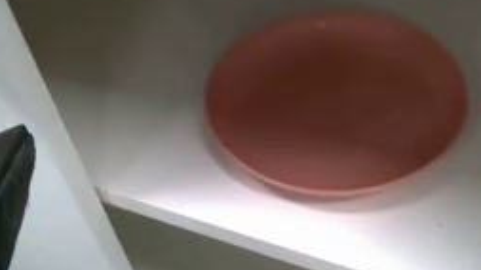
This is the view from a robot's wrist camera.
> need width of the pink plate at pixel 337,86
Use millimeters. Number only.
150
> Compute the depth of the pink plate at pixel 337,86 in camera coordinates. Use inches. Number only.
15
